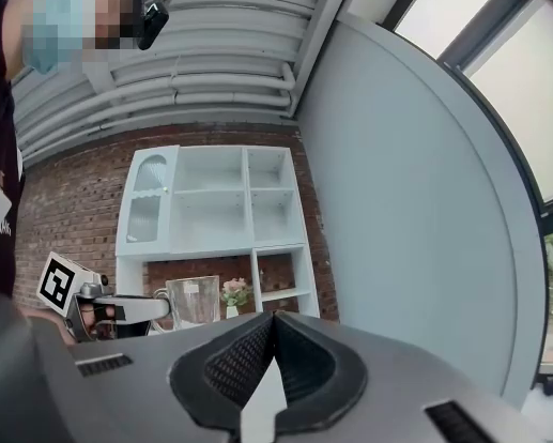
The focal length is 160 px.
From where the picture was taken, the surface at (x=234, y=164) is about 110 cm away.
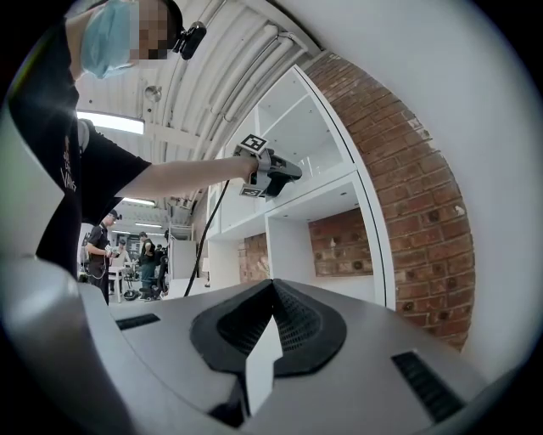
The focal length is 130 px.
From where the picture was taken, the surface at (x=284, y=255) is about 40 cm away.
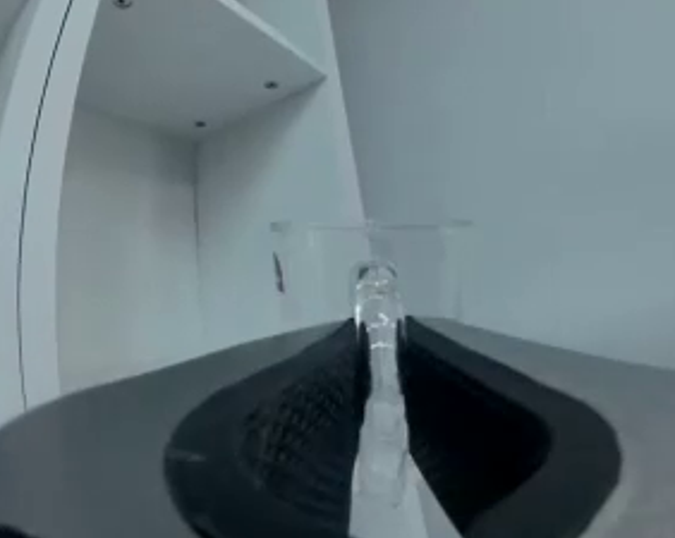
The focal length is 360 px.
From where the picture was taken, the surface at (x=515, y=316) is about 60 cm away.
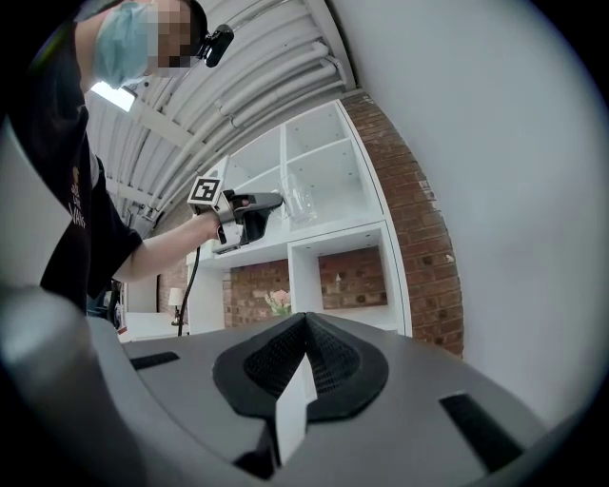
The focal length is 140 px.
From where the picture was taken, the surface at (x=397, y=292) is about 29 cm away.
